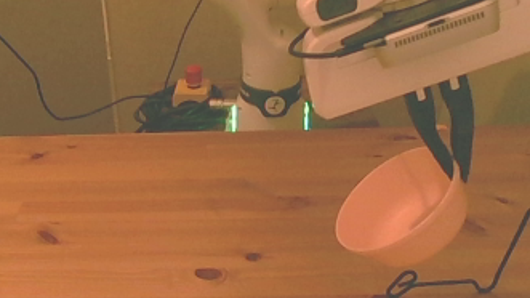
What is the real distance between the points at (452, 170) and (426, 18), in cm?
13.6
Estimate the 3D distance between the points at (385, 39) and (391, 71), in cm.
2.6
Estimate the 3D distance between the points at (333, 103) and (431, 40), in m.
0.088
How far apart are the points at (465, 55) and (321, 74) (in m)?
0.112
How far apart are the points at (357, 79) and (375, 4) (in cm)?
6.6
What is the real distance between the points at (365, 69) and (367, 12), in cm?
5.1
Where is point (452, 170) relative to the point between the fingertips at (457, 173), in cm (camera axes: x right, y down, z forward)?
-0.9, -0.3, -1.2
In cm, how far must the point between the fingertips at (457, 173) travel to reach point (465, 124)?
5.1
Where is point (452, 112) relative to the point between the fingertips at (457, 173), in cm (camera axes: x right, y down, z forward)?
-1.8, -5.0, -3.2
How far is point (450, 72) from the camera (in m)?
0.509
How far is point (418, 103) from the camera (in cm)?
52.8
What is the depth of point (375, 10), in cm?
49.4
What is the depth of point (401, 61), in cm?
50.9
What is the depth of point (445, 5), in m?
0.488
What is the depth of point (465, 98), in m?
0.522
